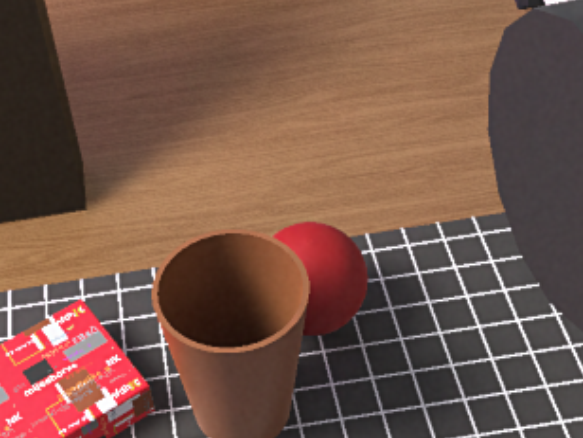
additional distance the spot at pixel (122, 236) beyond the spot at pixel (194, 363): 122 cm
viewer distance to the box seen at (50, 395): 56 cm
more distant: the spot at pixel (248, 205) or the spot at pixel (110, 433): the spot at pixel (248, 205)
the spot at pixel (52, 154)/the spot at pixel (254, 313) farther from lens: the spot at pixel (52, 154)
